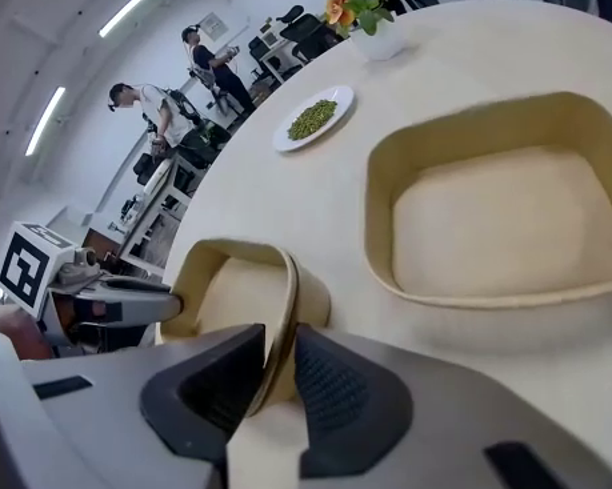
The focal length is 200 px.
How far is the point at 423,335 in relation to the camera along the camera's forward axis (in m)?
0.108

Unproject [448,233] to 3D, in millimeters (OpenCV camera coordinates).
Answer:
(94, -5, 119)

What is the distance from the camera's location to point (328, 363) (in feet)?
0.266

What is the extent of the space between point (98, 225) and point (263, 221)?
5.724 metres

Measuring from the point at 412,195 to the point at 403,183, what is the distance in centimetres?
1.2

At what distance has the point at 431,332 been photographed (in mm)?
106

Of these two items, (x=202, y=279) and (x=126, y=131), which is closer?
(x=202, y=279)

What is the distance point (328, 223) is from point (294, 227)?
4.3 cm

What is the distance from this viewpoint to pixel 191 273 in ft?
0.590

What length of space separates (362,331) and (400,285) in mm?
39

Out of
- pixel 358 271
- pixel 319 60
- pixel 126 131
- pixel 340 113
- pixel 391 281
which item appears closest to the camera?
pixel 391 281

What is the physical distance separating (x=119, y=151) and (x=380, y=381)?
5.231 meters

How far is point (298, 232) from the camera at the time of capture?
0.206 metres

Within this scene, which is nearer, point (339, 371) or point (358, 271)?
point (339, 371)

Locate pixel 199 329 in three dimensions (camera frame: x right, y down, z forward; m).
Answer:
(-0.105, 0.089, 0.179)

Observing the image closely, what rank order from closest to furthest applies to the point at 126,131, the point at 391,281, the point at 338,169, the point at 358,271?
the point at 391,281 → the point at 358,271 → the point at 338,169 → the point at 126,131

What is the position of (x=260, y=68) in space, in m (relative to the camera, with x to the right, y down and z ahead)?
(-0.926, -3.889, 3.369)

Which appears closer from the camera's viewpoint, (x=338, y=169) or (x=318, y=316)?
(x=318, y=316)

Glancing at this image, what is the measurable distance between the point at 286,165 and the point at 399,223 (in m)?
0.198

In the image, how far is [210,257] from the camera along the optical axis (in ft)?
0.621

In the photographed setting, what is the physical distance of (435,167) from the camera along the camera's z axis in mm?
137

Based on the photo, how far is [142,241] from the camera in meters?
3.926

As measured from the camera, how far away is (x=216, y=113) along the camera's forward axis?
3.648 meters
